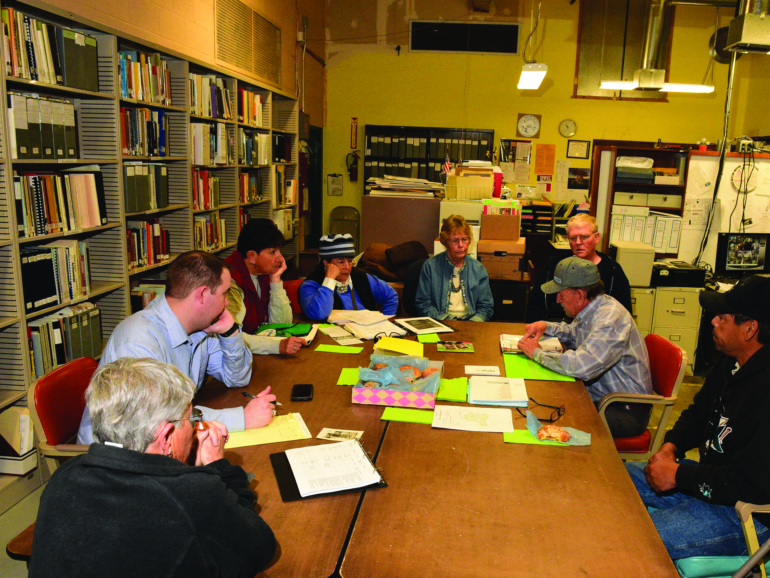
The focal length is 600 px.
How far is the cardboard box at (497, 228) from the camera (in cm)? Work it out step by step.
Edges: (480, 226), (520, 228)
True span ≈ 33.1 cm
Span in the image = √((520 − 480)² + (228 − 226)²) = 40 px
Depth = focal length × true span ÷ span in the image = 600 × 33.1 ÷ 40 = 496.5 cm
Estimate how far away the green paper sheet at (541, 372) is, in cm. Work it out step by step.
Edges: (505, 372), (575, 379)
True span ≈ 32.4 cm
Span in the image = √((575 − 505)² + (379 − 372)²) = 70 px
Depth = focal length × true span ÷ span in the image = 600 × 32.4 ÷ 70 = 277.7 cm
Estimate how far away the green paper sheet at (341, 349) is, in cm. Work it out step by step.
Edges: (316, 347), (361, 350)
True span ≈ 22.2 cm
Span in the image = √((361 − 316)² + (350 − 347)²) = 45 px
Depth = focal length × true span ÷ span in the image = 600 × 22.2 ÷ 45 = 296.0 cm
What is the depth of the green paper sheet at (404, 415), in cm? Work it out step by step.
Edges: (383, 412), (433, 417)
True span ≈ 18.5 cm
Span in the image = √((433 − 383)² + (417 − 412)²) = 50 px
Depth = focal length × true span ÷ span in the image = 600 × 18.5 ÷ 50 = 222.0 cm
